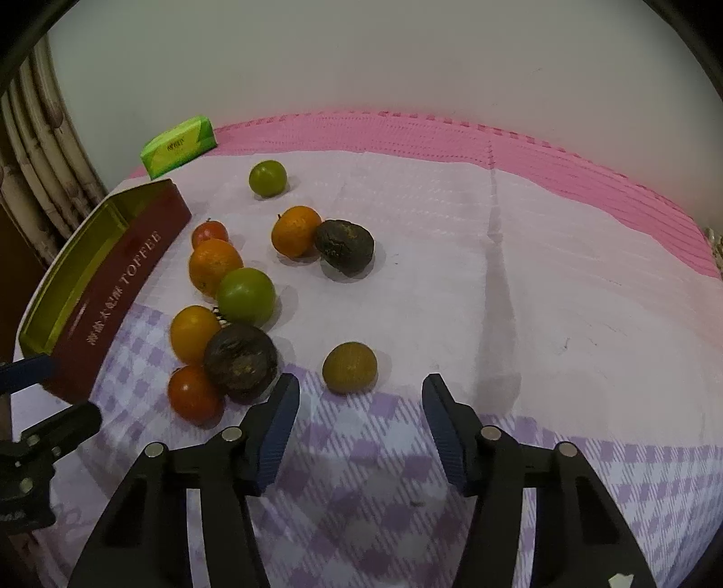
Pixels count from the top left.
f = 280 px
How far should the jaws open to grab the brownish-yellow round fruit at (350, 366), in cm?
The brownish-yellow round fruit at (350, 366): about 2.7 centimetres.
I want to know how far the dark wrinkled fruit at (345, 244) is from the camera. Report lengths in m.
0.157 metres, roughly.
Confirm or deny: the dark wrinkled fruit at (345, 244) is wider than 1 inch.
yes
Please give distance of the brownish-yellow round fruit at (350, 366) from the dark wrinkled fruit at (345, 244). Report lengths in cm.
Close to 7.1 centimetres.
